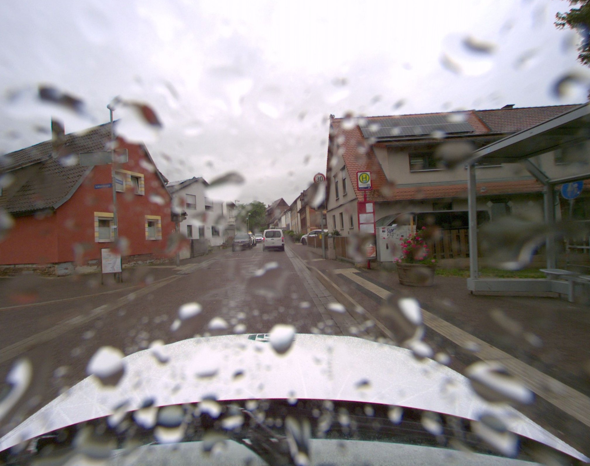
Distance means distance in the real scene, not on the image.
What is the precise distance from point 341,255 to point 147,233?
34.9 feet

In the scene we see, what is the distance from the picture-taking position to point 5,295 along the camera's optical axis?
7.83 metres

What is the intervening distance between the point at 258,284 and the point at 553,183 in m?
6.69

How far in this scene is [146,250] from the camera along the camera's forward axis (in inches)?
596

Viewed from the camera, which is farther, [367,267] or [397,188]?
[397,188]

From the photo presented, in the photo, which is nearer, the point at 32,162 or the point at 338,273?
the point at 338,273

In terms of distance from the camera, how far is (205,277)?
9.97 meters

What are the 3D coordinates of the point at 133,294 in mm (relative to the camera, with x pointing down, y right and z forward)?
(1687, -4508, 7512)

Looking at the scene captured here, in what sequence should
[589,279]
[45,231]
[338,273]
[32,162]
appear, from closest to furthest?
1. [589,279]
2. [338,273]
3. [45,231]
4. [32,162]

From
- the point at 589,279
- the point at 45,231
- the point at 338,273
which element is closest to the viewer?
the point at 589,279

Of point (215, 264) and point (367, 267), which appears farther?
point (215, 264)

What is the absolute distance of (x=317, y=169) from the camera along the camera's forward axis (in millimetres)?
14205

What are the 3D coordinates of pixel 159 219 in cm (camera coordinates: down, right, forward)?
(-76, -814, 1628)

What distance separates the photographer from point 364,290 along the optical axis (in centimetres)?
590

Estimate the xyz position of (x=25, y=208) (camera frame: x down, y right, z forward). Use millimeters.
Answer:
(-1032, -11705, 11184)

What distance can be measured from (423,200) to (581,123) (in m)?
10.1

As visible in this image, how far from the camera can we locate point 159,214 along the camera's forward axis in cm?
1628

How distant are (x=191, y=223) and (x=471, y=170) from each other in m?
26.1

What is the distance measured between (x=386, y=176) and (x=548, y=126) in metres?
10.6

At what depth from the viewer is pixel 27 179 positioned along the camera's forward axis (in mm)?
13310

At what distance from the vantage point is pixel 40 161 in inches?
540

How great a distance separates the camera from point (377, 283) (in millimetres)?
6527

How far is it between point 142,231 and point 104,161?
19.7 ft
